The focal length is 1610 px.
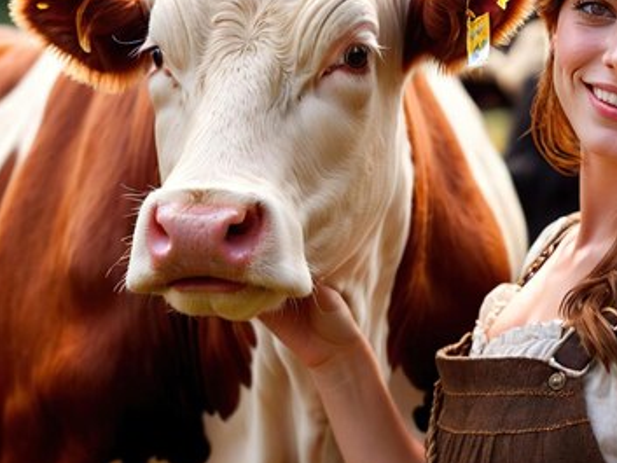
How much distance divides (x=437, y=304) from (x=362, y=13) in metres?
0.98

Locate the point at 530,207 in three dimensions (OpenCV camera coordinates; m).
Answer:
(1.03, -0.11, 7.47)

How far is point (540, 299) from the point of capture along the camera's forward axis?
271cm

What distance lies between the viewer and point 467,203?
13.1 ft

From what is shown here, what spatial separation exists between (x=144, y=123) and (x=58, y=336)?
51cm

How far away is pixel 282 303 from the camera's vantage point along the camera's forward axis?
2796mm

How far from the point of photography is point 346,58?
302 cm

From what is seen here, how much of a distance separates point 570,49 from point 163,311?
4.24ft

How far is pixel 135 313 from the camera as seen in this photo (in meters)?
3.51

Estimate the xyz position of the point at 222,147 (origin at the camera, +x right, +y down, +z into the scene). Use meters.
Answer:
(-0.15, -0.14, 2.77)

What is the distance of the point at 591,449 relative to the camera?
2.34 metres

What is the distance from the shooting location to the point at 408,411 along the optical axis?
12.5ft

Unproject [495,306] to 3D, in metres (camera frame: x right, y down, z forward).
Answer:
(0.34, 0.14, 2.90)

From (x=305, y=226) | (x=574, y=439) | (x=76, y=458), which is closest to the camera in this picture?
(x=574, y=439)

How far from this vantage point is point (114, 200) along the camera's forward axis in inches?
142

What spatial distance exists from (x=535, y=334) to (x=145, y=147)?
136 centimetres

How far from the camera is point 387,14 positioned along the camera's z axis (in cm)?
316

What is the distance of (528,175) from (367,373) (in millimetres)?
4476

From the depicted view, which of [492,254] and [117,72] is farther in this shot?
[492,254]

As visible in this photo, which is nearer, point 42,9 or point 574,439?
point 574,439

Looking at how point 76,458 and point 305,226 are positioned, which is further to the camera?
point 76,458

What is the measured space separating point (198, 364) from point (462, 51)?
93cm

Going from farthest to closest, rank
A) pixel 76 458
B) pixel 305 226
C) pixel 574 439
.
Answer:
pixel 76 458
pixel 305 226
pixel 574 439
